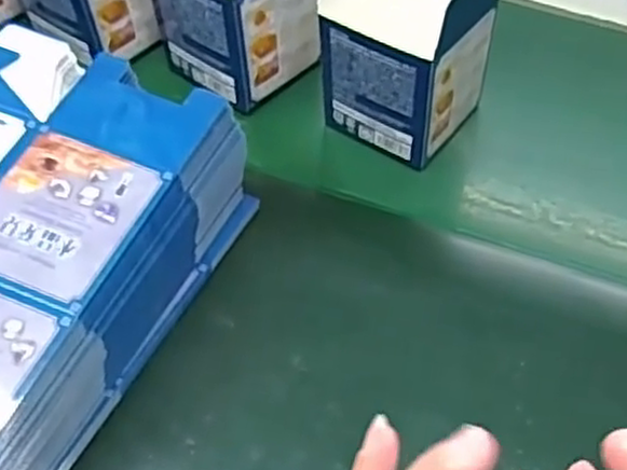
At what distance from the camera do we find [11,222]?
39.4cm

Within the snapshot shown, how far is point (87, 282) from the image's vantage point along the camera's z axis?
14.81 inches

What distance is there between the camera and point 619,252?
0.47 metres

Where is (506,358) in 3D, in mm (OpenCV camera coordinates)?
(112, 72, 429)

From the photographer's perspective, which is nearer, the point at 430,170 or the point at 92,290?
the point at 92,290

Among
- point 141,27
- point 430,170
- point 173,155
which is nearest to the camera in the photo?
point 173,155

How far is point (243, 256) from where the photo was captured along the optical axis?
49.3cm

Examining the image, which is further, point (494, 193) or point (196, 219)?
point (494, 193)

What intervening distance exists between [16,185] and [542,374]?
297 millimetres

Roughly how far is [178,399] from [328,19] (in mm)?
240

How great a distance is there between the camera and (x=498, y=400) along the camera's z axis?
0.42 metres

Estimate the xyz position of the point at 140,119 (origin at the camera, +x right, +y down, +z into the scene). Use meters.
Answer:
(-0.090, -0.060, 0.427)

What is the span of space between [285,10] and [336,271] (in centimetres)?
17.7

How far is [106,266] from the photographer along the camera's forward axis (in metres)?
0.38

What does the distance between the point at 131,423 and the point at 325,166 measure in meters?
0.21

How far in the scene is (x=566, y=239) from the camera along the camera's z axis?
479 mm

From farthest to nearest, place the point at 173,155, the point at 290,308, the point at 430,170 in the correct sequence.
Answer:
the point at 430,170 → the point at 290,308 → the point at 173,155

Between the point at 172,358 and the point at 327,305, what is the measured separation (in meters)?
0.10

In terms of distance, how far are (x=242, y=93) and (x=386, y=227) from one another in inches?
5.41

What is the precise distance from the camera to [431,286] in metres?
0.46

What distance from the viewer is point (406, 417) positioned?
410 mm

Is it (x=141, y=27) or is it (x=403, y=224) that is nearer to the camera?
(x=403, y=224)

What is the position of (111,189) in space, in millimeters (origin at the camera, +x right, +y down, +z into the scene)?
(-100, -22, 404)
